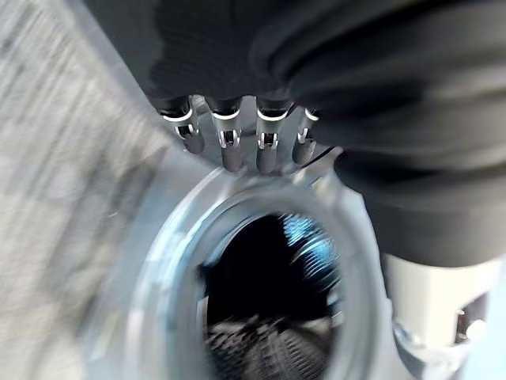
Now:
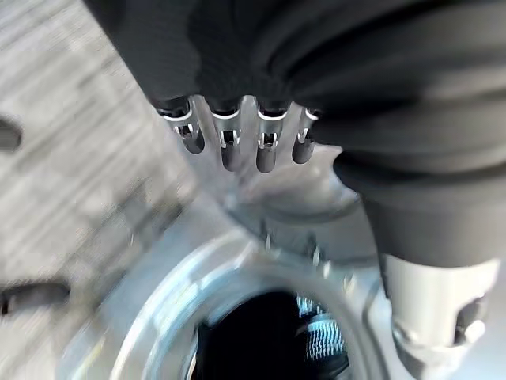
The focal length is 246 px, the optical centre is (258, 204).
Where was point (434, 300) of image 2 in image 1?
on the gripper
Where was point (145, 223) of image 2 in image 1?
[121, 193]
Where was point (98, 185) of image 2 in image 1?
[58, 163]
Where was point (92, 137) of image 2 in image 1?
[34, 111]
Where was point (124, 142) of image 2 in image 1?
[71, 111]
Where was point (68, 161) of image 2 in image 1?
[17, 143]
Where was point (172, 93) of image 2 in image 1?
on the gripper
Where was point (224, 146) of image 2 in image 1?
on the gripper
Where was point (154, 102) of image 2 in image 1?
on the gripper
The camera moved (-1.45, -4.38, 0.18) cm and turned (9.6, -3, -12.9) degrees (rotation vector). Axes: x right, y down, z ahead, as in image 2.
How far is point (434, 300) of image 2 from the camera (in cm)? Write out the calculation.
Match in image 1: it moves with the camera, so can't triangulate
Estimated depth ≈ 7.3 cm
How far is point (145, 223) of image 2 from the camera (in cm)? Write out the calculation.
Match in image 1: (121, 193)
Lens distortion: small
Without the rotation = (121, 193) rotated by (-9.6, 3, 12.9) degrees = (139, 206)
Shift in y = 206 − 223 = -17 px
Pixels from centre = 206 − 204 = 2 px
Depth = (focal length × move down − pixels from centre × move ahead) ÷ shift = (246 × (-4.38) − 2 × 0.18) ÷ (-17) = (-1077.48 − 0.36) ÷ (-17) = -1077.84 ÷ (-17) = 63.4 cm
